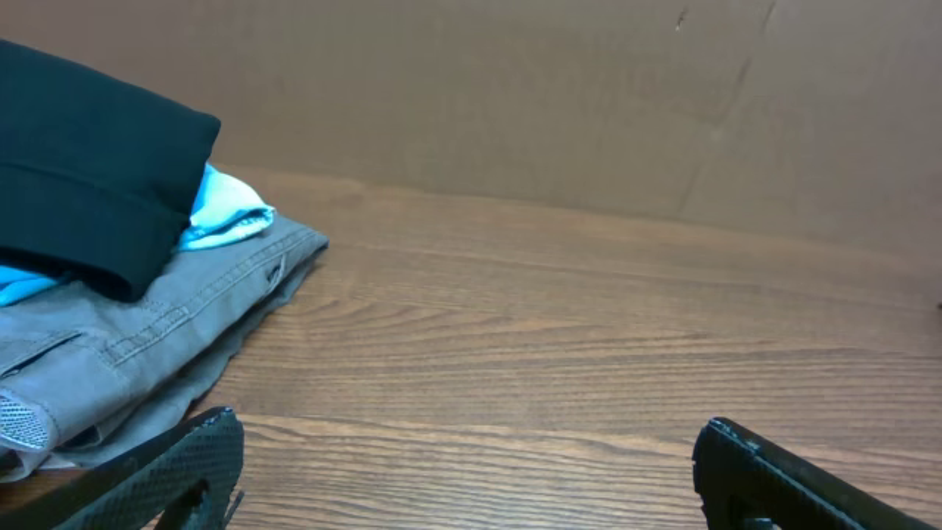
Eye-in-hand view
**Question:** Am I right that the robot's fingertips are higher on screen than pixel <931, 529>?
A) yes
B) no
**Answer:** A

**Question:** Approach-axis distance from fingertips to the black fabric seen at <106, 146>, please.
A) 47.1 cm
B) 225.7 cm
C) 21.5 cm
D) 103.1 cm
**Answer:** C

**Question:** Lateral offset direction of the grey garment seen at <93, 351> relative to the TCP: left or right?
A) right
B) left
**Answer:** B

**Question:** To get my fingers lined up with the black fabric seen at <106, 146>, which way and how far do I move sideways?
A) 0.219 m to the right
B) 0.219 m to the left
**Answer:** B

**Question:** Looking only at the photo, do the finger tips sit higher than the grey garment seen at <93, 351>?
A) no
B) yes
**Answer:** A

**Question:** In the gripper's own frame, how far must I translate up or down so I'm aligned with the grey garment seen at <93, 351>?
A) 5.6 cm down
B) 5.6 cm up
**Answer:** A

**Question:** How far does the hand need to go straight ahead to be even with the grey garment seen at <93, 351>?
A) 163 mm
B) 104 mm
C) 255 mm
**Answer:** B

